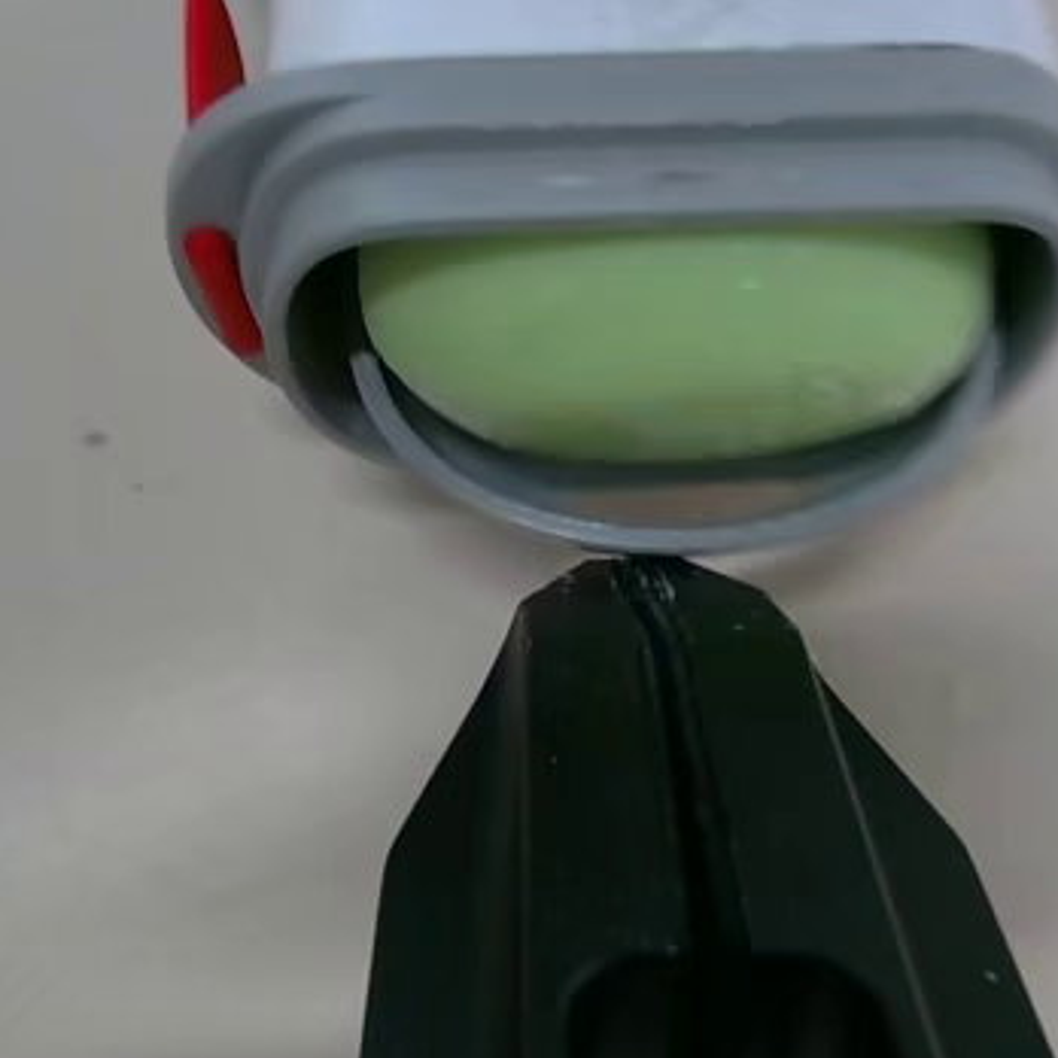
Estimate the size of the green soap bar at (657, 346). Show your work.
Actual span ≈ 4.4 cm
Endpoints: (380, 356), (982, 335)
Span in the image = √((982 − 380)² + (356 − 335)²) = 602 px
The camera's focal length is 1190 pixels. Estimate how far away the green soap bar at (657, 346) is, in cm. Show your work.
Distance from the camera = focal length × actual span / span in the image = 1190 × 4.4 / 602 = 8.7 cm
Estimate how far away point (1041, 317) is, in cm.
9.1
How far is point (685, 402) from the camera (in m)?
0.09
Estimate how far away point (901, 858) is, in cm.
6.3
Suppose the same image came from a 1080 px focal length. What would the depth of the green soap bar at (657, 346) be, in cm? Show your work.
Distance from the camera = focal length × actual span / span in the image = 1080 × 4.4 / 602 = 7.9 cm
